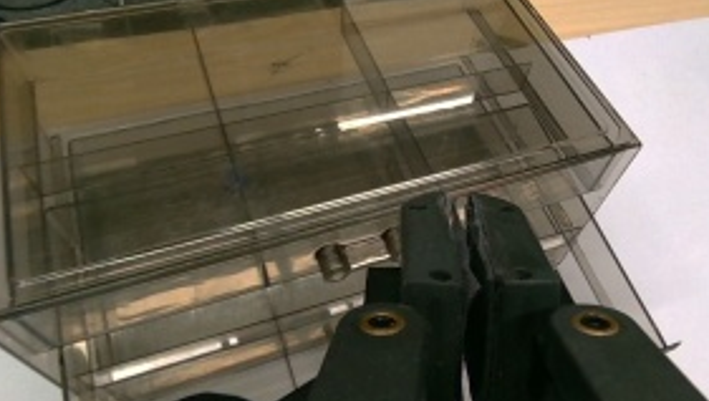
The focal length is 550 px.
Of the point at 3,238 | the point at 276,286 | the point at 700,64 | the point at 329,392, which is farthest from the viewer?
the point at 700,64

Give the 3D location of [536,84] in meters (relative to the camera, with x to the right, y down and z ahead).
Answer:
(0.083, -0.053, 0.246)

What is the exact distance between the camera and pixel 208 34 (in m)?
0.253

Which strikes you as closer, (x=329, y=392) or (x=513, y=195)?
(x=329, y=392)

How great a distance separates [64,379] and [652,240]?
0.964 ft

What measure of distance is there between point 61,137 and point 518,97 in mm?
197

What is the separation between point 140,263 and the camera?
174 millimetres

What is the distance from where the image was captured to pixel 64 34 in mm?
240

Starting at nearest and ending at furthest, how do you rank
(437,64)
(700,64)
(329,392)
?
1. (329,392)
2. (437,64)
3. (700,64)

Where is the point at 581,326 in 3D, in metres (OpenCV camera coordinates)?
(0.031, 0.017, 0.071)

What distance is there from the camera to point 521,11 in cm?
25.1

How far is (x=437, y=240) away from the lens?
3.73 inches

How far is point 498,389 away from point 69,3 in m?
1.617

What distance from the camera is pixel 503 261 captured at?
0.085m

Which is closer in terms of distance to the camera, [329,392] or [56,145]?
[329,392]

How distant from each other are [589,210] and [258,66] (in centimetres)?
16.3

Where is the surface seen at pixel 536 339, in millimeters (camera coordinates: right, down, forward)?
(27, 21, 78)

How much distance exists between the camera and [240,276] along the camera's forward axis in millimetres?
192

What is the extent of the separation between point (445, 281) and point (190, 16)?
0.680 ft

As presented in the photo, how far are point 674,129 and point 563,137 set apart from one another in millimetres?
177

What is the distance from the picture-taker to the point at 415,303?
3.22 inches

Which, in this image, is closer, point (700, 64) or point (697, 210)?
point (697, 210)

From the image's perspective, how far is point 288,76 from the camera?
0.856 feet
